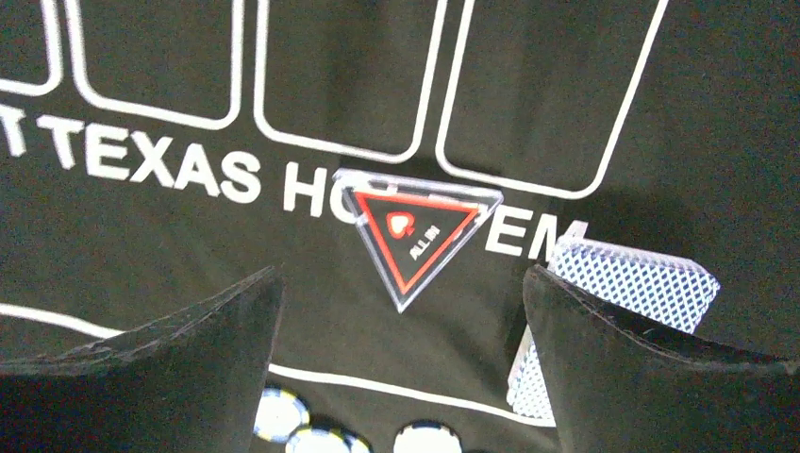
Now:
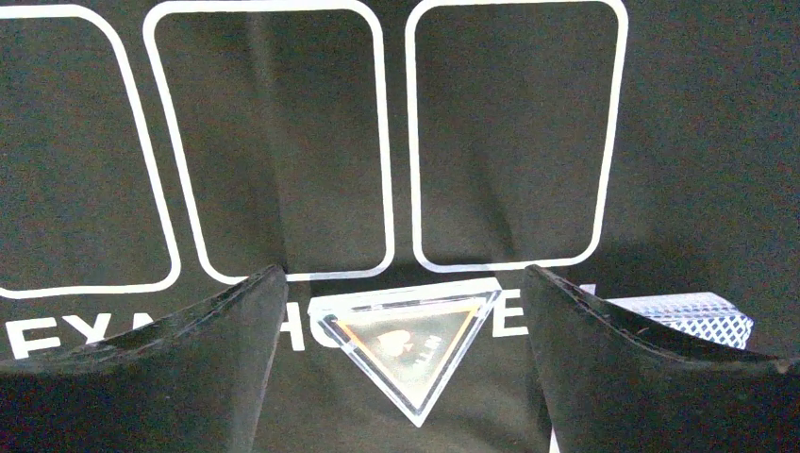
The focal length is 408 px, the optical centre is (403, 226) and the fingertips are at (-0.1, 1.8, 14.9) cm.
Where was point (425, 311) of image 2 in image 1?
[432, 203]
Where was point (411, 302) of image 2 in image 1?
[422, 191]
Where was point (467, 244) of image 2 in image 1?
[483, 156]
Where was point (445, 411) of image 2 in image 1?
[427, 307]
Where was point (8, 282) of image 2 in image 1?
[98, 86]
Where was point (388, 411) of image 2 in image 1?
[377, 293]
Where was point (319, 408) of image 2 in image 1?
[320, 275]
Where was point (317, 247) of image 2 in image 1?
[356, 124]
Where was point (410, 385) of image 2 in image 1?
[403, 269]
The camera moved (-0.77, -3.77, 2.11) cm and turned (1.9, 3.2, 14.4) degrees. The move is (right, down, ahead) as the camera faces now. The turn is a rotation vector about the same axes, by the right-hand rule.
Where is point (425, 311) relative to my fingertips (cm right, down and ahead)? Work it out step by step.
Match in image 1: (432, 203)
Lens distortion: small
With the camera's turn undone = (432, 203) rotated by (-1.9, -3.2, -14.4) degrees = (404, 213)
Shift in y = 213 - 311 = -98 px
Pixels from centre = 213 - 226 = -13 px
Depth = (focal length · move down - pixels from centre · move ahead) / shift = (408 · (-3.77) - (-13) · 2.11) / (-98) = (-1538.16 - (-27.43)) / (-98) = -1510.73 / (-98) = 15.4 cm
Right of the camera = (x - centre x) · depth / focal length = (425 - 403) · 15.4 / 408 = 0.8 cm
Down from the camera = (y - centre y) · depth / focal length = (311 - 226) · 15.4 / 408 = 3.2 cm
From the fingertips = (right, down, depth) - fingertips = (0.8, 3.2, 15.4) - (-0.1, 1.8, 14.9) = (0.9, 1.4, 0.5) cm
Between the fingers? maybe
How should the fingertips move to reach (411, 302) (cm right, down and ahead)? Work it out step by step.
Match in image 1: (422, 191)
Lens distortion: small
With the camera's turn undone = (422, 191) rotated by (-1.9, -3.2, -14.4) degrees = (392, 204)
Shift in y = 204 - 302 = -98 px
Pixels from centre = 204 - 226 = -22 px
Depth = (focal length · move down - pixels from centre · move ahead) / shift = (408 · (-3.77) - (-22) · 2.11) / (-98) = (-1538.16 - (-46.42)) / (-98) = -1491.74 / (-98) = 15.2 cm
Right of the camera = (x - centre x) · depth / focal length = (411 - 403) · 15.2 / 408 = 0.3 cm
Down from the camera = (y - centre y) · depth / focal length = (302 - 226) · 15.2 / 408 = 2.8 cm
From the fingertips = (right, down, depth) - fingertips = (0.3, 2.8, 15.2) - (-0.1, 1.8, 14.9) = (0.4, 1.0, 0.3) cm
Between the fingers? yes
